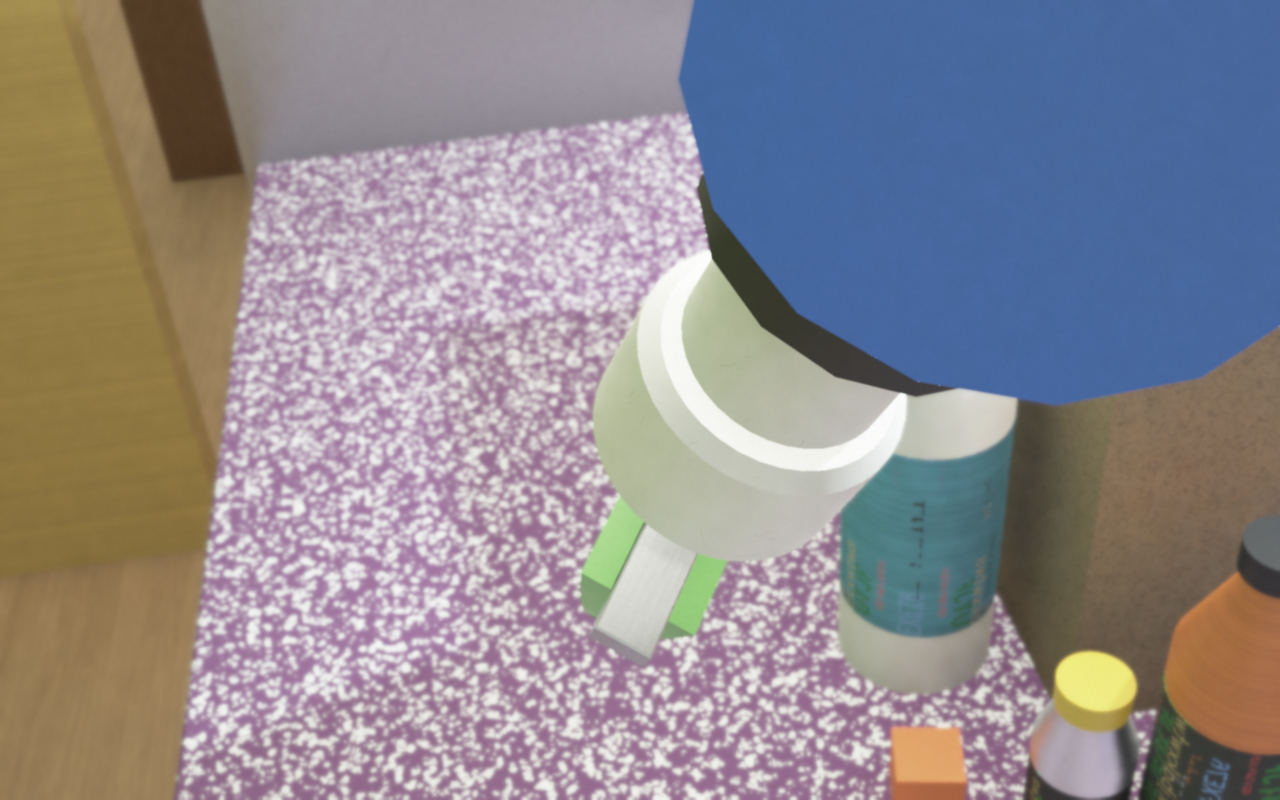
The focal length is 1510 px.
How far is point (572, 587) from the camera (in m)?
0.81
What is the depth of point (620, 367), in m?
0.33
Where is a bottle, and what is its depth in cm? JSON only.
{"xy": [1085, 734], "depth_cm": 59.2}
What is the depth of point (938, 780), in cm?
66.0
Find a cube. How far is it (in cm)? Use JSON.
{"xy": [926, 764], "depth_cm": 66.7}
